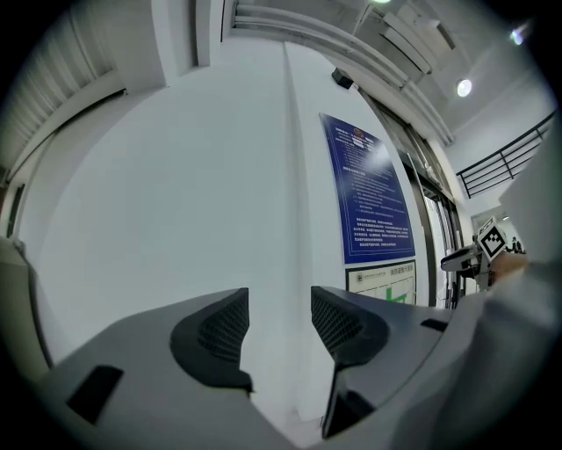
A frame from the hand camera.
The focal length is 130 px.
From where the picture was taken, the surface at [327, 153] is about 30 cm away.
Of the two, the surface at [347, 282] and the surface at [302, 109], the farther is the surface at [302, 109].
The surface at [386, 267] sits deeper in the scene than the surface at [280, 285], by 5 cm.
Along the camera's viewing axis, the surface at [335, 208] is 26 cm out.
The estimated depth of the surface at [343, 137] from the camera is 34 cm.
